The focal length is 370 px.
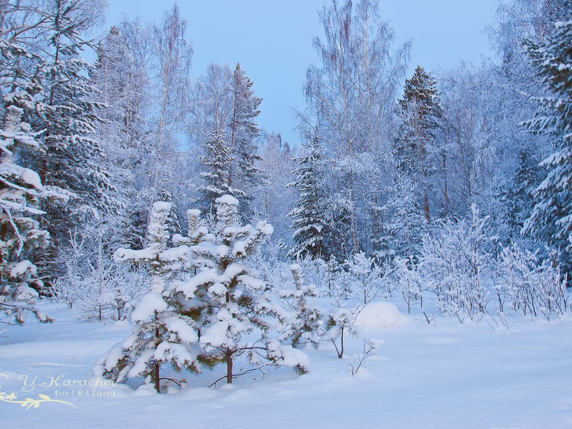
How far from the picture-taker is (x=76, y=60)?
12.1 metres

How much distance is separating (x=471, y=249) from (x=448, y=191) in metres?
15.9

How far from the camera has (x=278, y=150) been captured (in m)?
37.6

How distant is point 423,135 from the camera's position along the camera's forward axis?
21365 mm

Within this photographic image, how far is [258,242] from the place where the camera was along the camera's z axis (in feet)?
10.4

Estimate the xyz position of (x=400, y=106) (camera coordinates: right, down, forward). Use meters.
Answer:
(6.94, -6.55, 22.43)

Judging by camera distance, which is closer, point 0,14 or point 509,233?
point 0,14

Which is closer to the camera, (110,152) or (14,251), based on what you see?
(14,251)

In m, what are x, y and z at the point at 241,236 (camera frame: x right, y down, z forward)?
(-0.41, 0.20, 3.32)

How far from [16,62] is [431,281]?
10934mm

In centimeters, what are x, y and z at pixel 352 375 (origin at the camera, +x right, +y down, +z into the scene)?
(56, 136, 310)

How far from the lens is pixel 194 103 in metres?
17.6

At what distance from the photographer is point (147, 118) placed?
17.3m

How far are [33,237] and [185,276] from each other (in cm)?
296

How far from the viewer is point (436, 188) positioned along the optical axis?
70.4 feet

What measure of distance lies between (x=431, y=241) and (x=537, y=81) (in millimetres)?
7091

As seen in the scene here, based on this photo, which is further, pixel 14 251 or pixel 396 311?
pixel 396 311

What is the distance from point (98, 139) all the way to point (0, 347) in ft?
35.4

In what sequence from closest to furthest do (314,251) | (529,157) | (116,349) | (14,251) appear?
(116,349) → (14,251) → (529,157) → (314,251)

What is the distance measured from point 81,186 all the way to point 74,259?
357 centimetres

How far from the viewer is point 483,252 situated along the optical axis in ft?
30.7

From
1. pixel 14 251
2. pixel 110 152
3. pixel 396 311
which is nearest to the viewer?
pixel 14 251

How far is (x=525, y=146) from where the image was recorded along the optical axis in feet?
40.8
